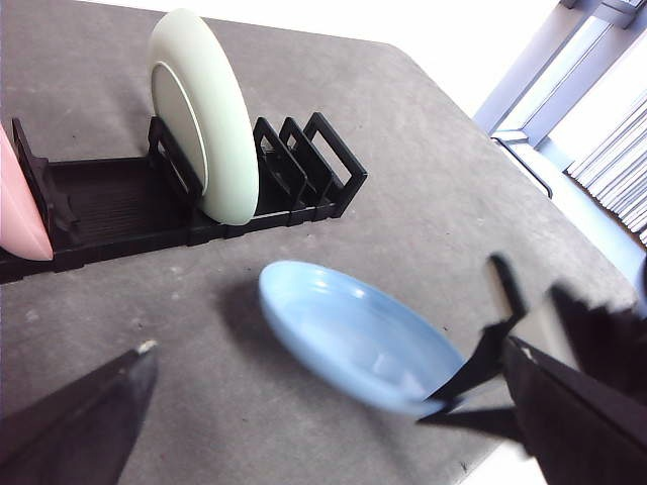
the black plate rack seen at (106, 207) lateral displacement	22 cm to the left
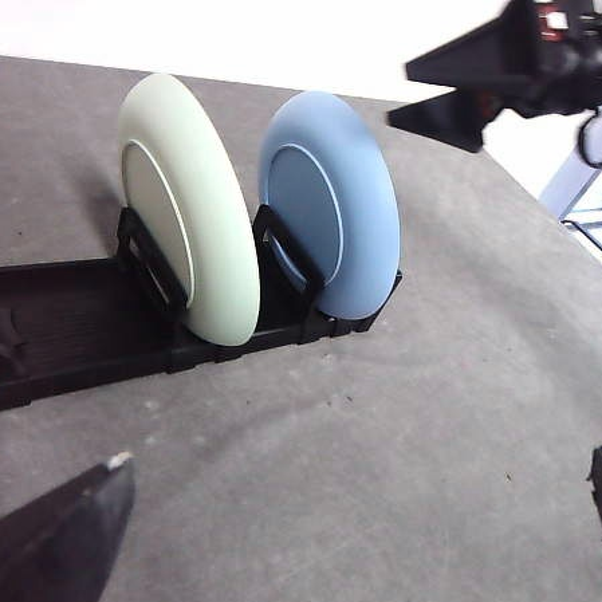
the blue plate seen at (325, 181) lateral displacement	3 cm to the left
